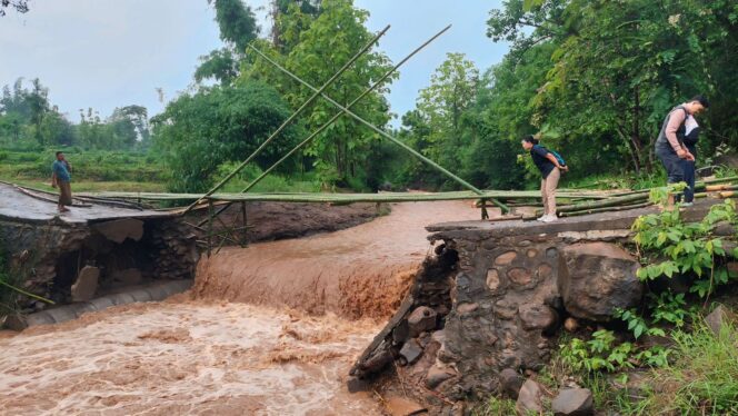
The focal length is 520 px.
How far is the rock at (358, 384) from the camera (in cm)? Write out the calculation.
Edges: (346, 385), (369, 385)
Physical span ≈ 28.8 cm
Span in pixels = 369 − 346 = 23 px
Depth = focal length × physical span ÷ span in pixels = 520 × 28.8 ÷ 23 = 651.1 cm
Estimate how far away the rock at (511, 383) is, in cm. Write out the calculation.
Edges: (511, 368), (511, 399)
Physical span ≈ 26.6 cm
Span in pixels = 399 − 368 = 31 px
Depth = focal length × physical span ÷ span in pixels = 520 × 26.6 ÷ 31 = 446.2 cm
